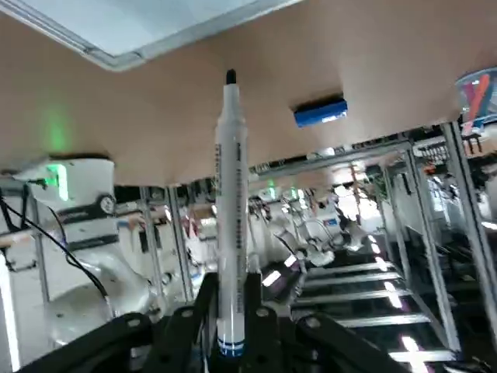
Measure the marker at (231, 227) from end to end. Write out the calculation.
True span: about 13.6 cm
Endpoints: (231, 70), (231, 356)
Apparent span = 356 - 70 = 286 px
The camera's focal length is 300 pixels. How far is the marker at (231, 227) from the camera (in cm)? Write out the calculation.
Depth = focal length * true span / apparent span = 300 * 13.6 / 286 = 14.3 cm
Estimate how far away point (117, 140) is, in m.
0.63
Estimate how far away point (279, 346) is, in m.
0.08
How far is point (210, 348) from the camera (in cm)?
12.3
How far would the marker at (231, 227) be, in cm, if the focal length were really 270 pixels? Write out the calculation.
Depth = focal length * true span / apparent span = 270 * 13.6 / 286 = 12.8 cm
